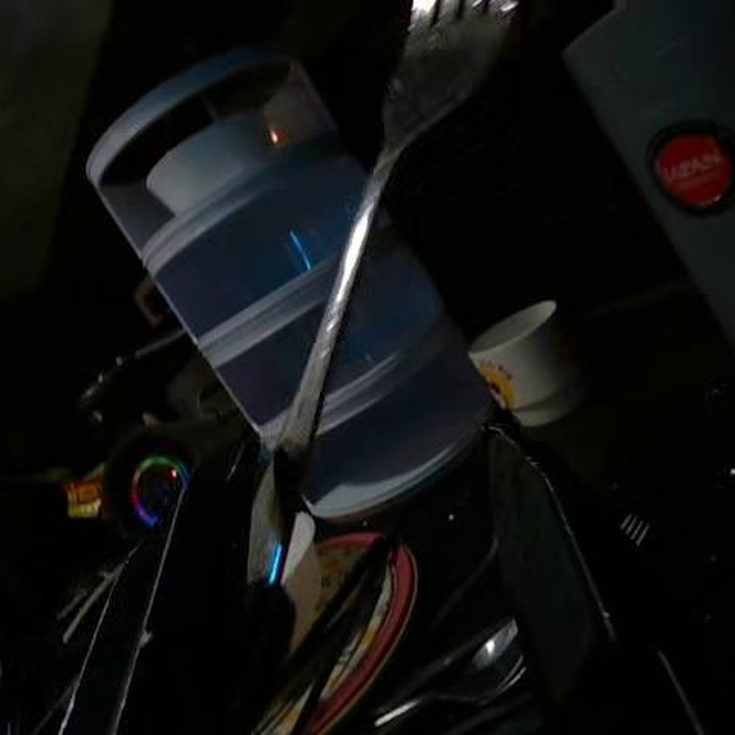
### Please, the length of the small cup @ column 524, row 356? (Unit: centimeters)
10.0cm

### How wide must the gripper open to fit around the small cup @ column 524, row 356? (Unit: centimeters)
7.1cm

